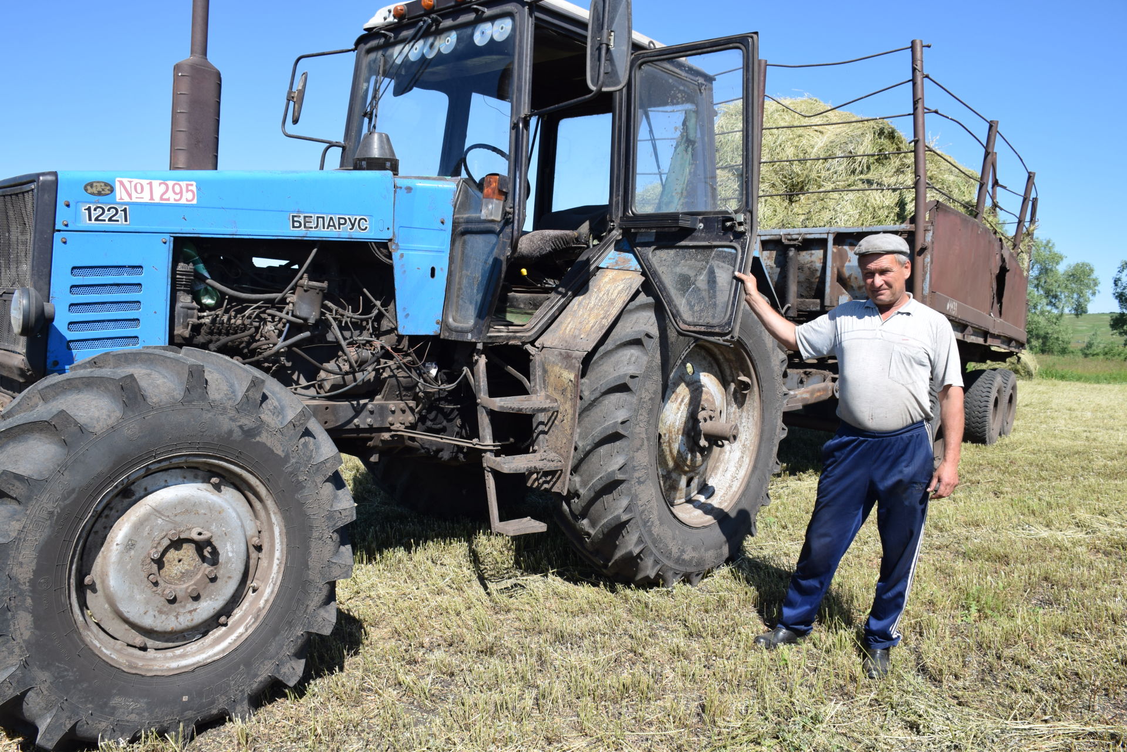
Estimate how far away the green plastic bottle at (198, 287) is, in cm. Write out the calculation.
Opposite edges: (182, 244), (215, 307)
Actual size: about 28.8 cm
Size in pixels = sqrt((215 - 182)^2 + (307 - 244)^2) = 71 px
Focal length: about 840 px
Distance from the camera = focal length * actual size / size in pixels = 840 * 28.8 / 71 = 340.7 cm
